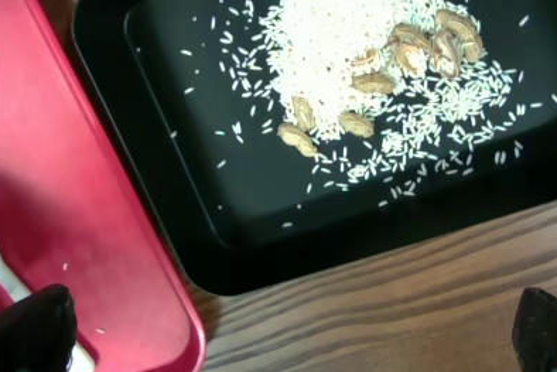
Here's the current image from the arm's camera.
I need to line up with the white utensil handle near (82, 361). How far sideways?
Answer: 152 millimeters left
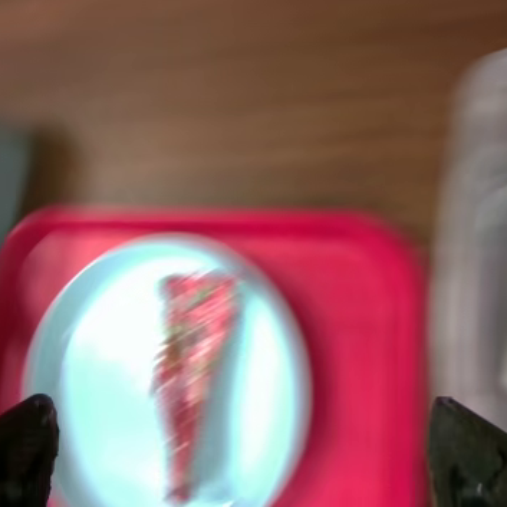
I need to line up with the plate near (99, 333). How far sideways?
Answer: 97 millimeters left
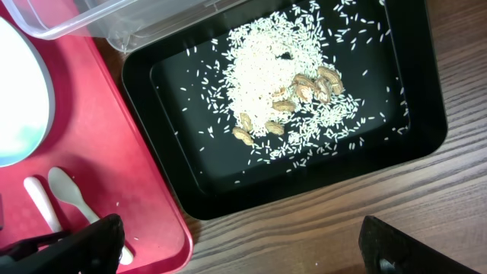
I need to line up with the white utensil handle near (33, 186). How far sideways?
Answer: 265 millimeters left
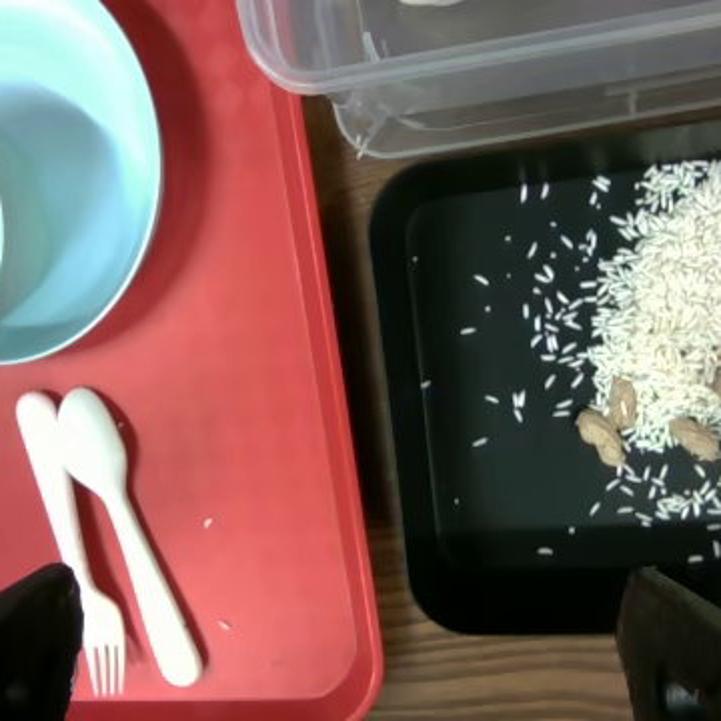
I need to line up with the black tray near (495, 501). How far sideways?
Answer: 64 millimeters right
